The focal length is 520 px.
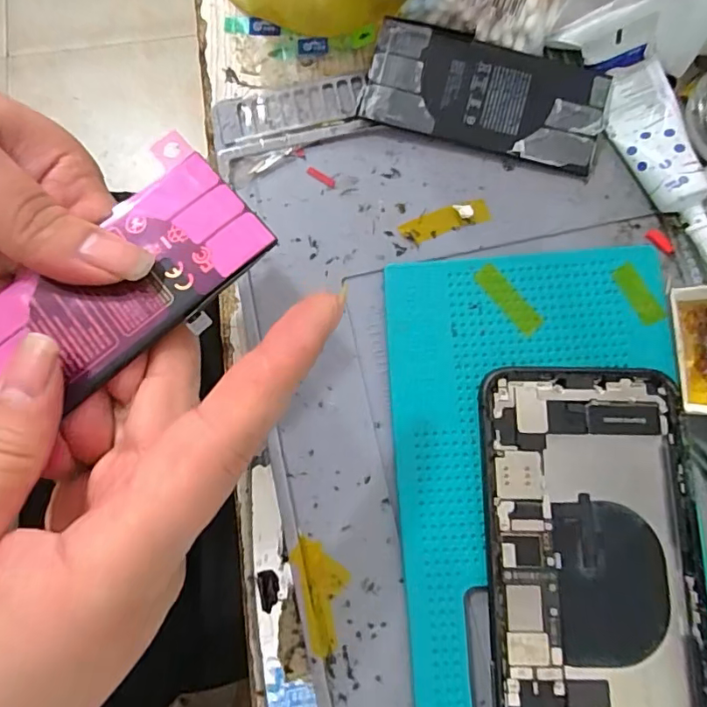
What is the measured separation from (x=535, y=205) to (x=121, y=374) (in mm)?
176

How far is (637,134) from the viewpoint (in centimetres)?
22.1

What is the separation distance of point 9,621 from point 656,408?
0.213m

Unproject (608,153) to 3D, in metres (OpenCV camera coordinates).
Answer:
(0.110, -0.088, 0.225)

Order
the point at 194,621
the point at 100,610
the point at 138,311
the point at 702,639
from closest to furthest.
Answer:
1. the point at 100,610
2. the point at 138,311
3. the point at 702,639
4. the point at 194,621

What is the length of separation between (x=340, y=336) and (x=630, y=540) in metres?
0.129

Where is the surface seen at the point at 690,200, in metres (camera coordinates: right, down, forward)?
(0.133, -0.062, 0.211)

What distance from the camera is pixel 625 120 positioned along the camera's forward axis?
8.77 inches

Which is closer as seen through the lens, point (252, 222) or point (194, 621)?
point (252, 222)

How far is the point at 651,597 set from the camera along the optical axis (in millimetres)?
209

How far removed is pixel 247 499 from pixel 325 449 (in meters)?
0.038

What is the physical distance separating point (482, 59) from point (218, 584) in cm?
41.4

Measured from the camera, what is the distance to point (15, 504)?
13.2cm

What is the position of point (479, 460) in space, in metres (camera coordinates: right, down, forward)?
(0.047, 0.039, 0.210)

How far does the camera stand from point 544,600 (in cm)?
20.3

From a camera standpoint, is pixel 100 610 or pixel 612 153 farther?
pixel 612 153

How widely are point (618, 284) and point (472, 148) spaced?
0.081 metres

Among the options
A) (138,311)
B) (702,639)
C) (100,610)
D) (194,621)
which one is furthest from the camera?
(194,621)

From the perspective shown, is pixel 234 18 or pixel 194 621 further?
pixel 194 621

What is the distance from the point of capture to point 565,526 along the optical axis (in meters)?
0.208

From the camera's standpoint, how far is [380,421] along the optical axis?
213 mm

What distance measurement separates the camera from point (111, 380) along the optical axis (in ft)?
0.516

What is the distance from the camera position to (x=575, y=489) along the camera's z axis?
0.687 feet
